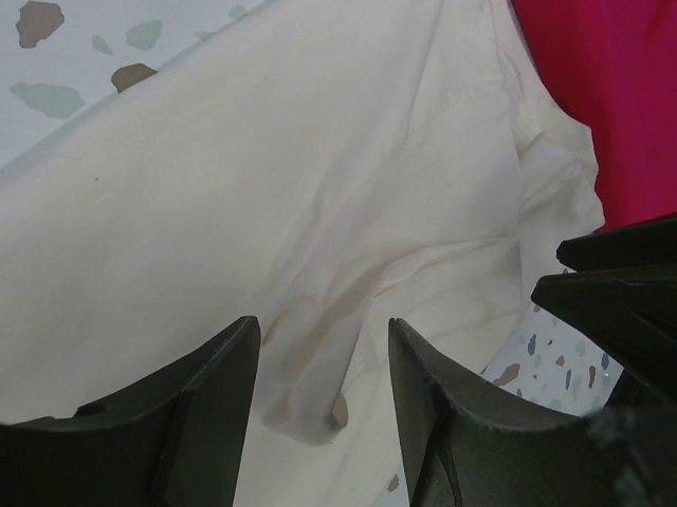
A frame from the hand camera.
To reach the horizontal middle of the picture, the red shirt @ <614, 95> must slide left.
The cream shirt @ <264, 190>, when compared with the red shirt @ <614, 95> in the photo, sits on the left.
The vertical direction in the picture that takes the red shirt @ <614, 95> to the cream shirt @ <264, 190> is down.
